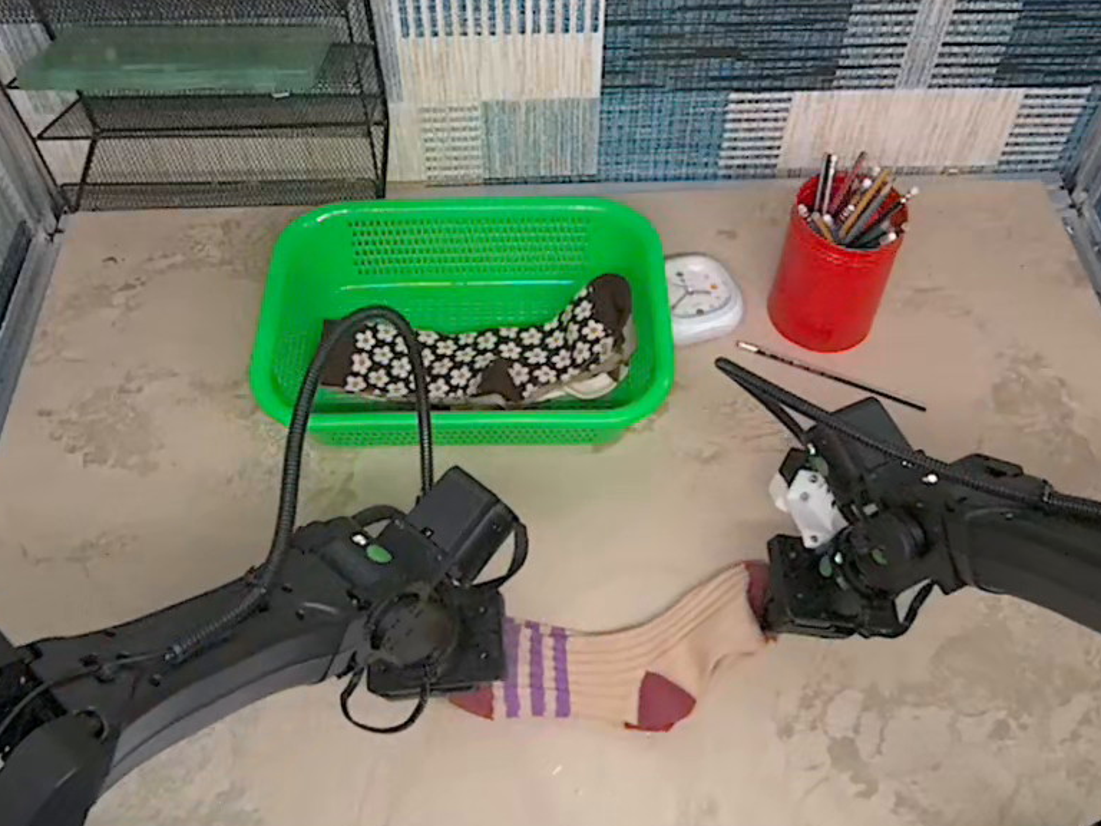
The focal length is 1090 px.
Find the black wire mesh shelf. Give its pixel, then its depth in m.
(172, 38), 1.085 m
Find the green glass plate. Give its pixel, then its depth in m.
(264, 56), 1.088 m
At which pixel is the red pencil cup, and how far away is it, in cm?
(837, 250), 98.3 cm
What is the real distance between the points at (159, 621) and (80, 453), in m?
0.55
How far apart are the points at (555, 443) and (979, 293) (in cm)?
47.8
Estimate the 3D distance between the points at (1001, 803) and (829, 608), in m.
0.21
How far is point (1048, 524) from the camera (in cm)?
59.7
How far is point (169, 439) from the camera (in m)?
1.03
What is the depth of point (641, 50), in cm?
113.7
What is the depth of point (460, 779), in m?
0.83
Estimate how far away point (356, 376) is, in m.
1.03
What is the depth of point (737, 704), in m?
0.87
